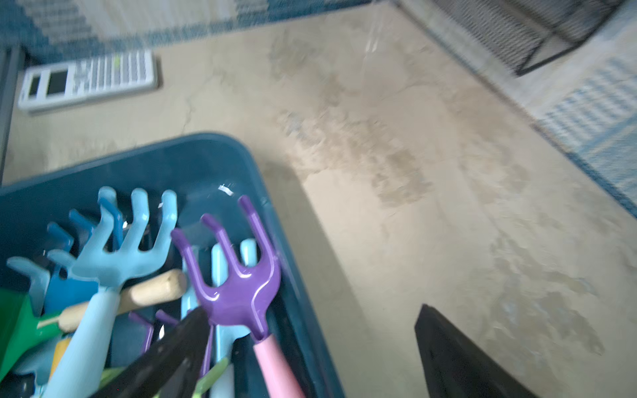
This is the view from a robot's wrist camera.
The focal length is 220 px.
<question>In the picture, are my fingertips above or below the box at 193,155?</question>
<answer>below</answer>
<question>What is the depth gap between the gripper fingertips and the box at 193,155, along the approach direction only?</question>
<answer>17.7cm</answer>
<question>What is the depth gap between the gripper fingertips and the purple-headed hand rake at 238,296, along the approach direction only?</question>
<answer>7.4cm</answer>
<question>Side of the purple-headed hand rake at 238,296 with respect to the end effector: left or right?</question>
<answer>left</answer>
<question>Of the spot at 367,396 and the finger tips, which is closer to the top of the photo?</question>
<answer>the finger tips</answer>
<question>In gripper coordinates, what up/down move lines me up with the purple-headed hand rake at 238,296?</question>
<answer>6.9cm down</answer>
